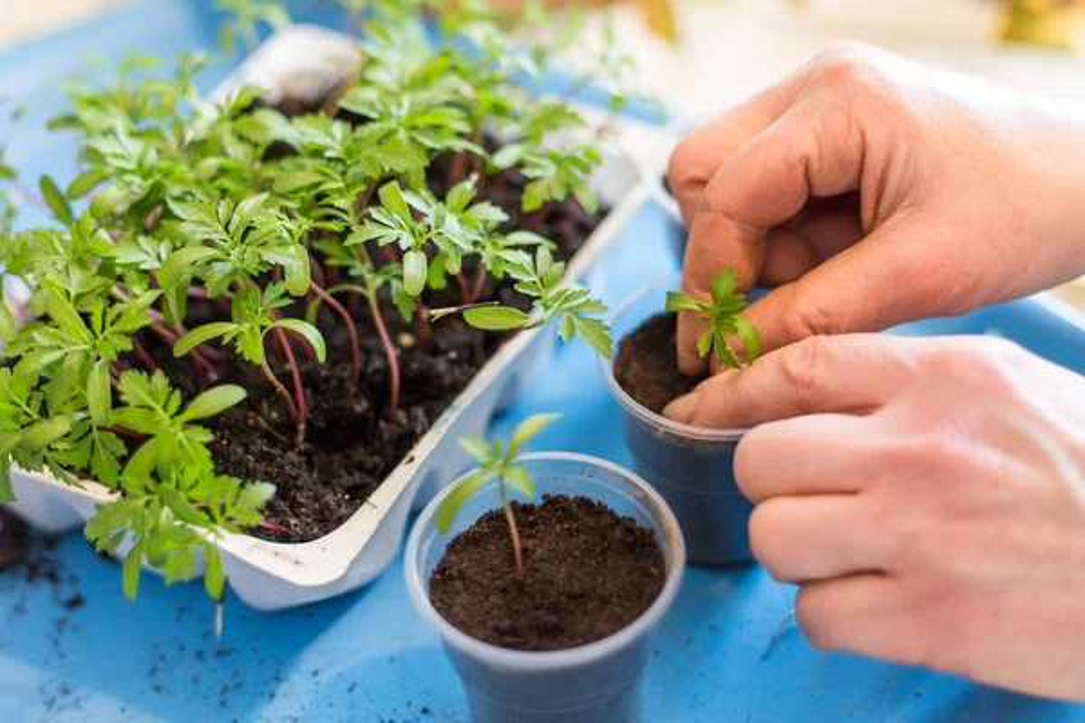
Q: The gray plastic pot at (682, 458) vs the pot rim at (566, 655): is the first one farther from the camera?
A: Yes
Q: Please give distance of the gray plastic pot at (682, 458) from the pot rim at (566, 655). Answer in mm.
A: Looks like 81 mm.
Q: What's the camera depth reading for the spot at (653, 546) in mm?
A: Approximately 340 mm.
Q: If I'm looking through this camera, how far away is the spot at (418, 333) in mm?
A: Roughly 420 mm from the viewpoint.
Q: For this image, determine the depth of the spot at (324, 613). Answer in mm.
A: Looks like 388 mm.
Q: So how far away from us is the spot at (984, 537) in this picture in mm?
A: Depth: 301 mm.
